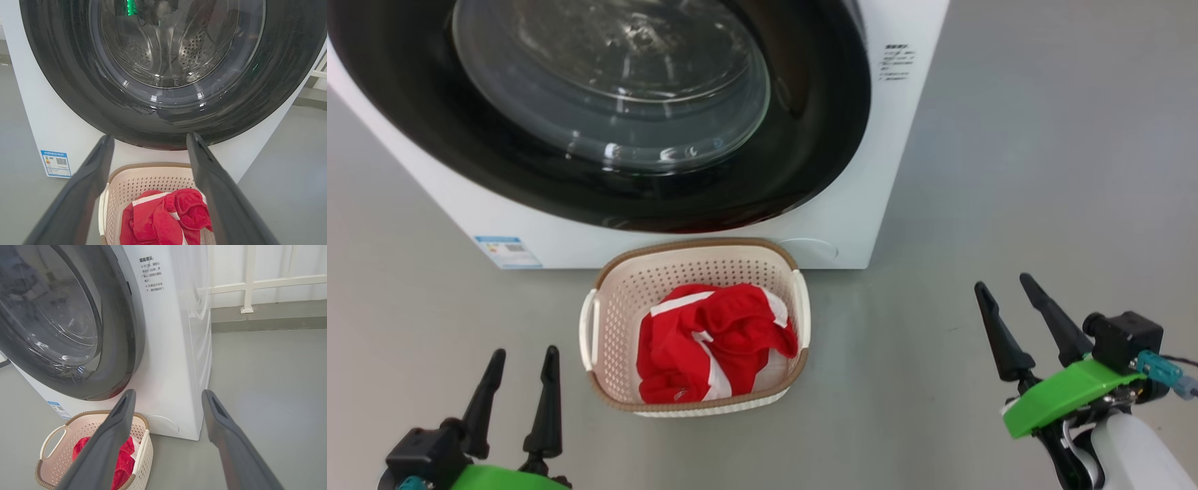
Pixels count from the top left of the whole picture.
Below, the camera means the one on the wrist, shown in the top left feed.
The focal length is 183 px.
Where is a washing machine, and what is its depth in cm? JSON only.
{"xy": [66, 141], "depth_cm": 42.0}
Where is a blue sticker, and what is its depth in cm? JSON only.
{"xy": [56, 163], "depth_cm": 46.5}
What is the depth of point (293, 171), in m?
0.687
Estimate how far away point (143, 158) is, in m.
0.460
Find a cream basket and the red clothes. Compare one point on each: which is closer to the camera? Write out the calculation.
Cream basket: at (145, 181), depth ~ 47.1 cm
Red clothes: at (168, 219), depth ~ 33.9 cm
Compare the depths: 33.9 < 47.1
Closer: red clothes
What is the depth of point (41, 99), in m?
0.353
